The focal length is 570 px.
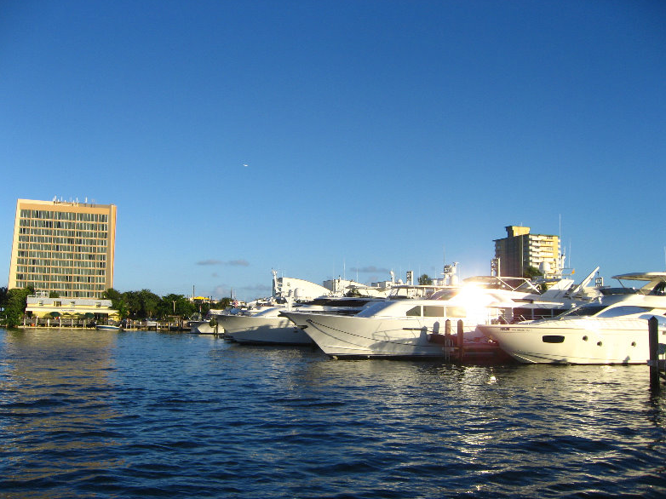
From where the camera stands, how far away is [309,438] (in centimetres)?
1465

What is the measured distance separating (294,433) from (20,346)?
43.1m

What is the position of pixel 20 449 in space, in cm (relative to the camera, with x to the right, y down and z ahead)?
(-754, 481, 1367)

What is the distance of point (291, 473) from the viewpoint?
1185 centimetres

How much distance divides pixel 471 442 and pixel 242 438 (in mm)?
5857

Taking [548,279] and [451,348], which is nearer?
[451,348]

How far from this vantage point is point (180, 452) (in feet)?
43.7

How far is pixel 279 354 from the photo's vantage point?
40.8m

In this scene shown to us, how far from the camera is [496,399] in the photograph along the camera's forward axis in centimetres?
2051

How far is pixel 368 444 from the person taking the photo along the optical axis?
14.1m

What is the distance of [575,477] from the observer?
11.8 m

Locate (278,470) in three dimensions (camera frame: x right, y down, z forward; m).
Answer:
(-1.15, 4.69, 12.05)

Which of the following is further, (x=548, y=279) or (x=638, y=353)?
(x=548, y=279)

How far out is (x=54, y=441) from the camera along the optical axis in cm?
1441

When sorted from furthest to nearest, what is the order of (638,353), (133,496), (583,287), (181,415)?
(583,287) → (638,353) → (181,415) → (133,496)

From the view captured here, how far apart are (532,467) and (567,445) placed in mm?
2302

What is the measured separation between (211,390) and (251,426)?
7219 mm

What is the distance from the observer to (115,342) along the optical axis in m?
60.4

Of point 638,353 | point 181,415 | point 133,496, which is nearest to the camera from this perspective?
point 133,496

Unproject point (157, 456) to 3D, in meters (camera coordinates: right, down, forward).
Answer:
(-4.01, 4.76, 13.01)

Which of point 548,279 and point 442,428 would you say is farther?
point 548,279

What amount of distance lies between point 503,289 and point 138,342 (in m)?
39.5

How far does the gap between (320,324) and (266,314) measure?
64.8 ft
